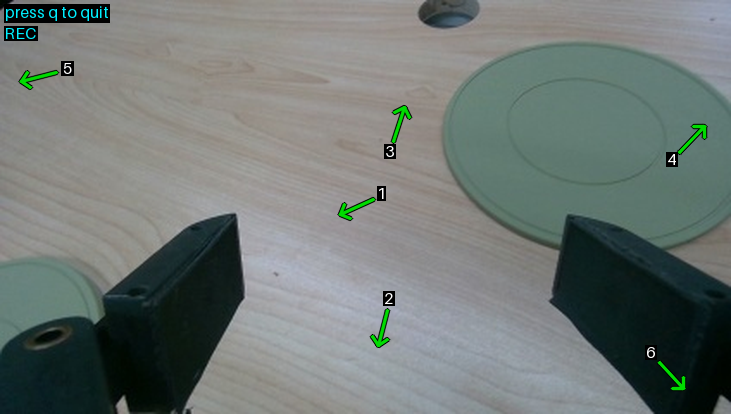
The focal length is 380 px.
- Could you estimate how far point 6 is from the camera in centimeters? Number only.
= 6.4
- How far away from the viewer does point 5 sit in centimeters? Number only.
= 36.8
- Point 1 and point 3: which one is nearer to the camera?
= point 1
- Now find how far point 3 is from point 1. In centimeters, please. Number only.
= 9.2
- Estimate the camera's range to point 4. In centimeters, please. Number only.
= 20.7
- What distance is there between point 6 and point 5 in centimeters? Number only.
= 52.0
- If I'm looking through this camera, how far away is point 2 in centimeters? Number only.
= 18.0
